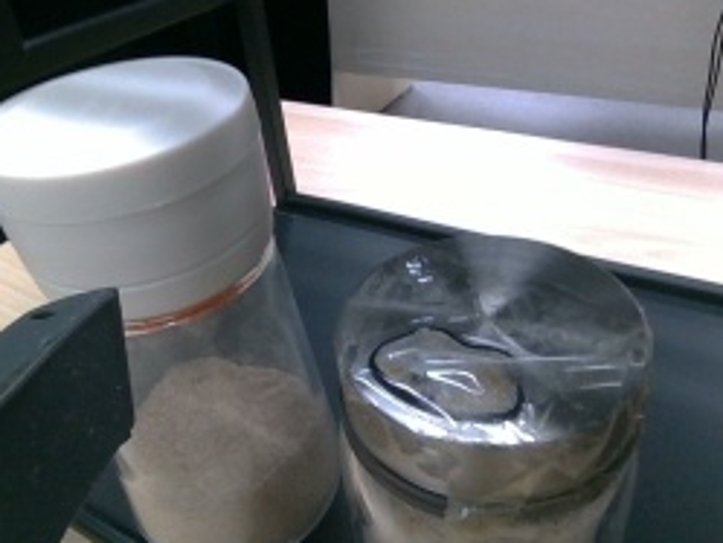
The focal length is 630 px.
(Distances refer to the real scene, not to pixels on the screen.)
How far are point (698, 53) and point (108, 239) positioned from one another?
149.4 centimetres

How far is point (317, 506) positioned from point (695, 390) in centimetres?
16.3

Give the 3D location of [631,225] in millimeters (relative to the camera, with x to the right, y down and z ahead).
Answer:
(165, -28, 383)

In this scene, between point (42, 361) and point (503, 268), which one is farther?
point (503, 268)

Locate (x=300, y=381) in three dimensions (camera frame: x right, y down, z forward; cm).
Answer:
(-1.9, 3.5, 20.2)

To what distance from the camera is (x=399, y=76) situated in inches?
68.56

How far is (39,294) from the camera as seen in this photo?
39.5 cm

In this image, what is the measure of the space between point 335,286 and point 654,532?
0.194m

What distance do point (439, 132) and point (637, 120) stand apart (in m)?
1.087

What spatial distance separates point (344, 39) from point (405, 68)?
0.200m

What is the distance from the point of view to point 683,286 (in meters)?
0.308

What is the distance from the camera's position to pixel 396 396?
4.83 inches

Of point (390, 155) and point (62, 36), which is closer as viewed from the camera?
point (62, 36)

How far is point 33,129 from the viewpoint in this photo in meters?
0.165

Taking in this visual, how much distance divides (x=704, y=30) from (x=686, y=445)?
135.1 cm

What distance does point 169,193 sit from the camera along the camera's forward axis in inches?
5.99

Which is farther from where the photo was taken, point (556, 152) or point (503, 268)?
point (556, 152)

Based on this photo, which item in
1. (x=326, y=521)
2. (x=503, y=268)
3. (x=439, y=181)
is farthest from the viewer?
(x=439, y=181)

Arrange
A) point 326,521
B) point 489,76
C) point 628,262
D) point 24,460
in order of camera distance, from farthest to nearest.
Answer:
1. point 489,76
2. point 628,262
3. point 326,521
4. point 24,460

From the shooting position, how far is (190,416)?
0.180 m

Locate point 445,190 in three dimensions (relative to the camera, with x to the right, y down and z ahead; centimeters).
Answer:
(5.9, -5.7, 44.0)

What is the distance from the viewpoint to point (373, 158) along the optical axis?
49.6cm

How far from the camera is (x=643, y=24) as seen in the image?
1.362 m
